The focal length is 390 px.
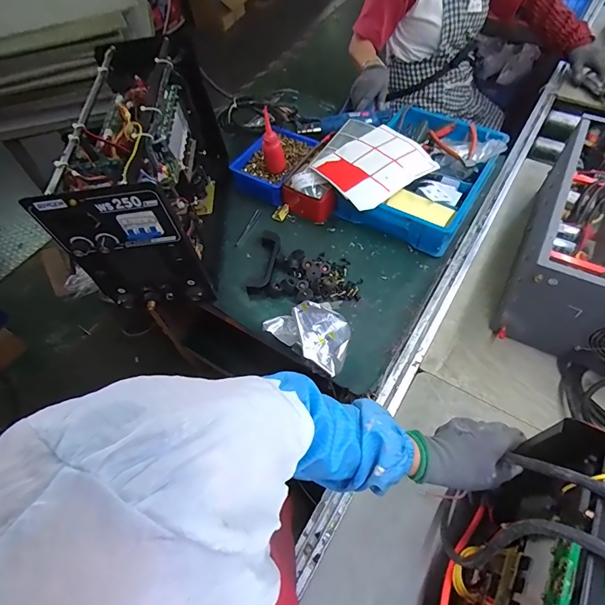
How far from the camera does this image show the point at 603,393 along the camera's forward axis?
0.672 meters

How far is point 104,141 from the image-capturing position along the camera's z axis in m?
0.646

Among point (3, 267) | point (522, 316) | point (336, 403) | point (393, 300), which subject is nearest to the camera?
point (336, 403)

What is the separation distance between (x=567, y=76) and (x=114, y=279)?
1.433 m

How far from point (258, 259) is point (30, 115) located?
3.193 ft

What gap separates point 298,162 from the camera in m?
0.944

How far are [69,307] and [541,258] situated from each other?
1705 mm

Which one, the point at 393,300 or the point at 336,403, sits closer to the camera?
the point at 336,403

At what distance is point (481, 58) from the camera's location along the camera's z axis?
1788 millimetres

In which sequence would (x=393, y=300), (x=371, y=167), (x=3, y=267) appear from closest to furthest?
(x=393, y=300) < (x=371, y=167) < (x=3, y=267)

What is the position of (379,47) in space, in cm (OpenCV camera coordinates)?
(23.7, -79.0, 119.7)

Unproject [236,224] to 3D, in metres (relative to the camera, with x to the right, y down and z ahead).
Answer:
(-0.155, -0.183, 0.909)

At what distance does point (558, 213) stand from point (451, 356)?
0.300 m

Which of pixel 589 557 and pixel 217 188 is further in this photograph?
pixel 217 188

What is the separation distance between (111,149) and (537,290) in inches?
28.74

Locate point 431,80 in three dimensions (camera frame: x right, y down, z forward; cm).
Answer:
(42.8, -73.7, 128.0)

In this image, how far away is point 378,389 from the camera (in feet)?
2.285

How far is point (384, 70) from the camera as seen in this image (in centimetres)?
106.0

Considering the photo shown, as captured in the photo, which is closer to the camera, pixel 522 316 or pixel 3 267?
pixel 522 316

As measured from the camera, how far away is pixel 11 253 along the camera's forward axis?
6.453ft

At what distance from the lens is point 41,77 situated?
41.85 inches

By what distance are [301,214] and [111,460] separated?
2.688 ft

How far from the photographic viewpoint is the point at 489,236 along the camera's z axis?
895 millimetres
